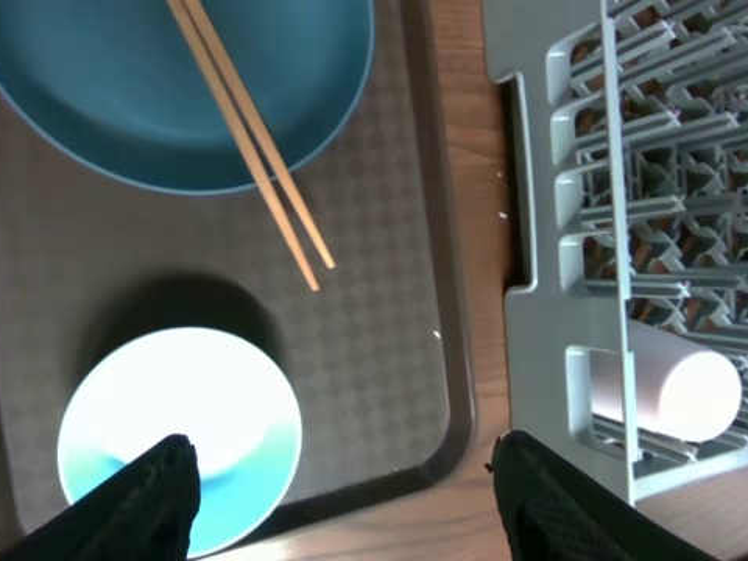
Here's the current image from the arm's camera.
Along where the gripper points, the separation between its tips and the wooden chopsticks located at x=259, y=173 is nineteen centimetres.
Measured left/right from the fingertips, the wooden chopsticks located at x=259, y=173 sits four centimetres to the left.
